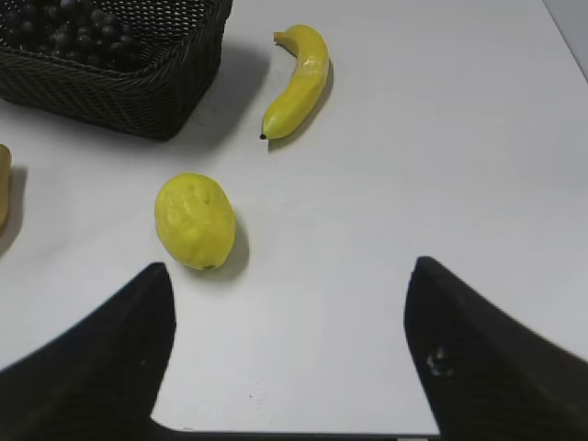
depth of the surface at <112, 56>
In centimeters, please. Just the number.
49.4

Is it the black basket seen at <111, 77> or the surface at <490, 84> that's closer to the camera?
black basket seen at <111, 77>

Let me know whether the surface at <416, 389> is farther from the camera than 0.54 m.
No.

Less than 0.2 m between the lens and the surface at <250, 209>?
No.

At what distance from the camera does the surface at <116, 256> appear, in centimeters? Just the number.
39.4

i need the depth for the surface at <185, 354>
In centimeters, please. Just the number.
34.2

